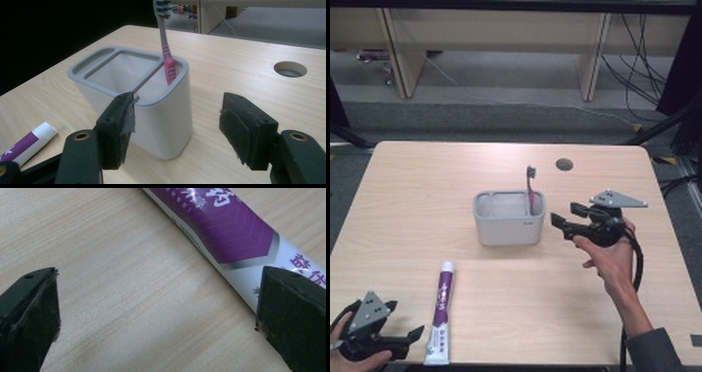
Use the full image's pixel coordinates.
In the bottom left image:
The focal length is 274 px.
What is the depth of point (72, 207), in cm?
16.4
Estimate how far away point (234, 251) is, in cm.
12.8
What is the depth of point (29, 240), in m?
0.15
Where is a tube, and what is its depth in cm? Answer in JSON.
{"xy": [197, 192], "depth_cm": 13.5}
